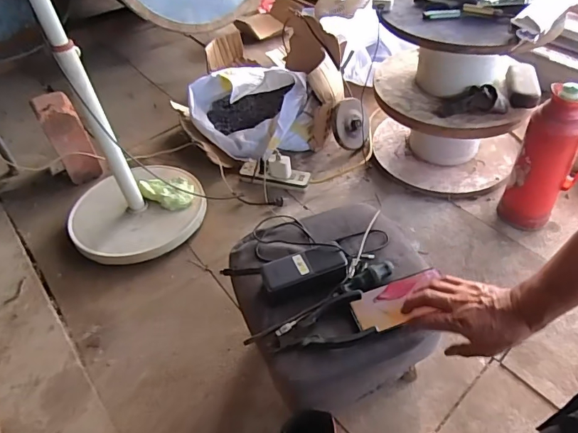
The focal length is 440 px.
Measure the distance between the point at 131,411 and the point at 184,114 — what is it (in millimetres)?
873

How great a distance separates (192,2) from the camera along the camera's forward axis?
63.80 inches

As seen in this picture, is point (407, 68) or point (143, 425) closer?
point (143, 425)

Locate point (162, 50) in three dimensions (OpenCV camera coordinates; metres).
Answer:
(-0.499, -0.670, 1.830)

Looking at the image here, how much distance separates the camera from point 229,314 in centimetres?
96.3

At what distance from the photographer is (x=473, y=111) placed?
969 millimetres

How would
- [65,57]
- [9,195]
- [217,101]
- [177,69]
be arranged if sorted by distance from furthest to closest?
[177,69] → [217,101] → [9,195] → [65,57]

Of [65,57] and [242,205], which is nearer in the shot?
[65,57]

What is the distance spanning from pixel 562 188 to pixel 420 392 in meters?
0.58

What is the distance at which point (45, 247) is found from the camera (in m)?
1.15

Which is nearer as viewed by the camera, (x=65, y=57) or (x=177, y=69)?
(x=65, y=57)

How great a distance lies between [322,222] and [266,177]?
463 mm

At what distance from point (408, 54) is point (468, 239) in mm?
531

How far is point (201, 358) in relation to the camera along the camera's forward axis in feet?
2.94

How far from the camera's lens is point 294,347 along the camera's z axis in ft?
2.06

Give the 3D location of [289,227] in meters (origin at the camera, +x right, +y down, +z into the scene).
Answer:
(0.003, 0.019, 0.801)

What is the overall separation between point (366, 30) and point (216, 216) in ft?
2.98

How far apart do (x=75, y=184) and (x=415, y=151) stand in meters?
0.96

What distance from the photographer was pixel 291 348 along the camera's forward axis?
627 millimetres

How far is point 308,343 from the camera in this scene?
2.050 ft

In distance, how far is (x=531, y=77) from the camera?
3.238 feet

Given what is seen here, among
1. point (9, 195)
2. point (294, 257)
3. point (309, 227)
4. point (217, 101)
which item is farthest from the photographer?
point (217, 101)

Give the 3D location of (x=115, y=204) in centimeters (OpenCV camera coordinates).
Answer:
(-43.3, -3.1, 117.4)
